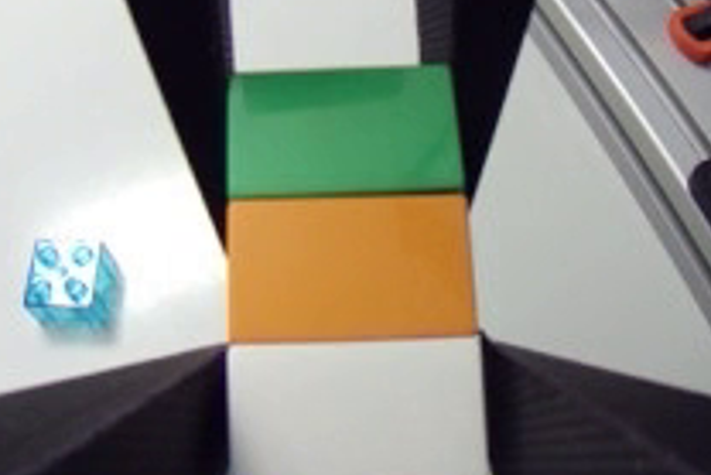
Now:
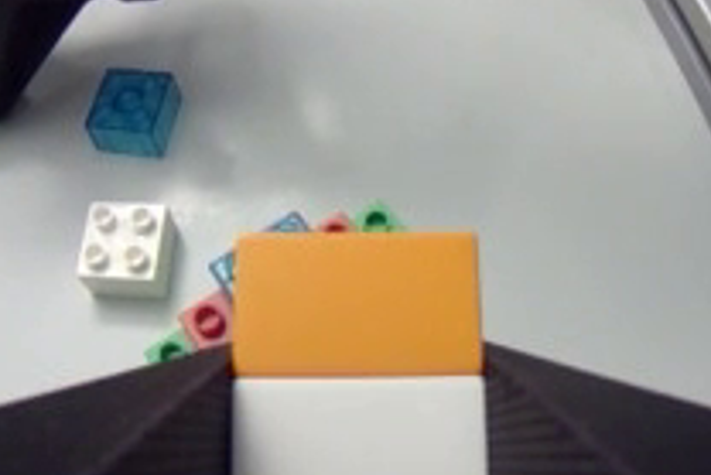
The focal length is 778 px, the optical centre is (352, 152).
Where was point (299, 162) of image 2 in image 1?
hidden
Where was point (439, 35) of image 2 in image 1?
hidden
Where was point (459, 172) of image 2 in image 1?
hidden
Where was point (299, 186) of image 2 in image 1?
hidden
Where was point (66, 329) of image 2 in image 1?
out of view
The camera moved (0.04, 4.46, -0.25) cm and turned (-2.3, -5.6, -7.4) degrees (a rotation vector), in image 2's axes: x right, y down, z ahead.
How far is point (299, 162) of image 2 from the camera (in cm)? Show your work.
In image 1: hidden, so can't triangulate
Estimated depth ≈ 31.8 cm
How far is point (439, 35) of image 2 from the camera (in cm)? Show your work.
In image 1: hidden, so can't triangulate
Estimated depth ≈ 35.2 cm
